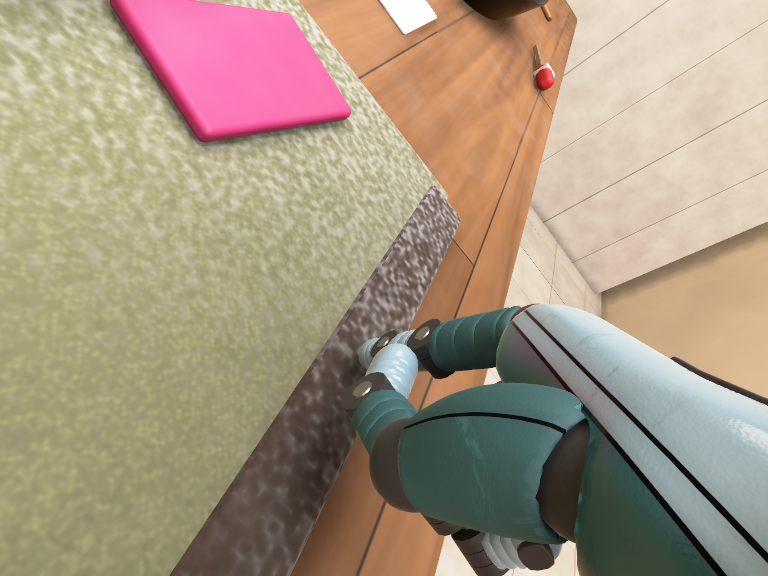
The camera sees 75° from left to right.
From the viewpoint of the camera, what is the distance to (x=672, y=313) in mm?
2489

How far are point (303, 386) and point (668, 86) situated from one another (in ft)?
8.690

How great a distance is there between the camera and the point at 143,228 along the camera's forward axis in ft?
0.499

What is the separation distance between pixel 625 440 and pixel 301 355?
12.5 cm

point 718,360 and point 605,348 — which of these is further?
point 718,360

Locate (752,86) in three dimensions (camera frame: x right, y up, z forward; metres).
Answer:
(1.586, 0.867, 2.169)

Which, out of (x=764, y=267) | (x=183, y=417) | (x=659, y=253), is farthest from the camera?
(x=659, y=253)

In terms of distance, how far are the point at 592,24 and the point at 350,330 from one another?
100.09 inches

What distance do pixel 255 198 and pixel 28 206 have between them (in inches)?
2.99

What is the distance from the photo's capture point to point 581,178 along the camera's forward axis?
2.617 meters

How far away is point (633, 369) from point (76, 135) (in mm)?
159

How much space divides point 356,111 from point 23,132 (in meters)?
0.170

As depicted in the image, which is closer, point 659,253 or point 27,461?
point 27,461

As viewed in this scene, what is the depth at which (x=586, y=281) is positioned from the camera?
2.925m

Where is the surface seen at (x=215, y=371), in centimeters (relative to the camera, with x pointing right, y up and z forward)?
(-5.0, -2.5, 14.9)

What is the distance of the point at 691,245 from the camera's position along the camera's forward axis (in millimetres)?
2617

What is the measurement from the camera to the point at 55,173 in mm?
140

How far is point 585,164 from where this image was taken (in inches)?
101.29

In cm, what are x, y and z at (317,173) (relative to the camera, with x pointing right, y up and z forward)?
(-3.0, 5.1, 22.7)

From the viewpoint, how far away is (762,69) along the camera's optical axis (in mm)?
2126

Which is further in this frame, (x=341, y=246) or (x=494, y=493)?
(x=341, y=246)

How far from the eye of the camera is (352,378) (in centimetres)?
18.6

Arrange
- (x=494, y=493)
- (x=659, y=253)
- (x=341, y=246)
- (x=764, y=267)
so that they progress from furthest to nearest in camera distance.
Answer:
(x=659, y=253) > (x=764, y=267) > (x=341, y=246) > (x=494, y=493)
